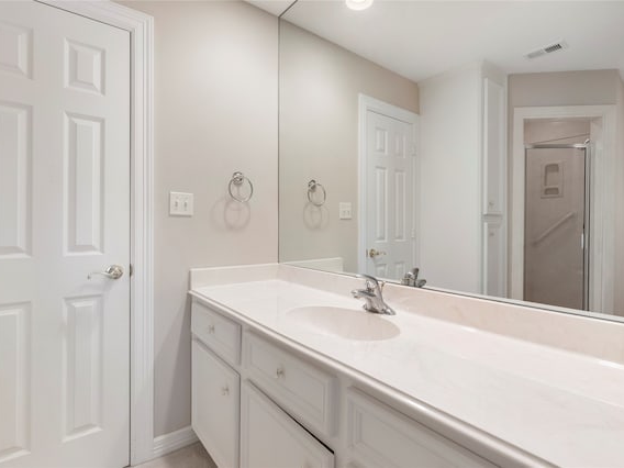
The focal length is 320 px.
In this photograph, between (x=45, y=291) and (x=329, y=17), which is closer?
(x=45, y=291)

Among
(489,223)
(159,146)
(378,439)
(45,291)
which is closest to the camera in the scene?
(378,439)

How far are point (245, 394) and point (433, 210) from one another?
97cm

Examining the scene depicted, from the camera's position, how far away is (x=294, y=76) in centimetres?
194

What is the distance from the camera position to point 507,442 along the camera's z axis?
1.60ft

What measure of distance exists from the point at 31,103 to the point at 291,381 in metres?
1.44

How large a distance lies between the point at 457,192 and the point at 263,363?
2.94ft

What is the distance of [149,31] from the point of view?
149 centimetres

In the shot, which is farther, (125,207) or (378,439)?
(125,207)

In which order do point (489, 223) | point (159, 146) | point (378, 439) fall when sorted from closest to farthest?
point (378, 439) → point (489, 223) → point (159, 146)

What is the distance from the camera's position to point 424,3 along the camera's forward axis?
50.5 inches

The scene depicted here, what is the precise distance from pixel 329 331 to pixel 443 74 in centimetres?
107

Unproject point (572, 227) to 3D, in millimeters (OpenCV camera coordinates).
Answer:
(727, -17, 925)

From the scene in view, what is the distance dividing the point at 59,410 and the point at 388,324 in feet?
4.55

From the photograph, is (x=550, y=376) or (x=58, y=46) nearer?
(x=550, y=376)

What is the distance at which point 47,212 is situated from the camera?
4.20 ft

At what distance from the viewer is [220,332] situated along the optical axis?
131 cm

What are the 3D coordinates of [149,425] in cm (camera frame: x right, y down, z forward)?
(-77, 91, 151)

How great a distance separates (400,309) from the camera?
4.09ft

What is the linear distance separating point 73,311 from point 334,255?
1208mm

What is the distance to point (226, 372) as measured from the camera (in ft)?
4.13

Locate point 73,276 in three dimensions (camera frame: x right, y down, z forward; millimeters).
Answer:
(-1009, 179, 1340)

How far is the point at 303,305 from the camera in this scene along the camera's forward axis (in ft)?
4.40
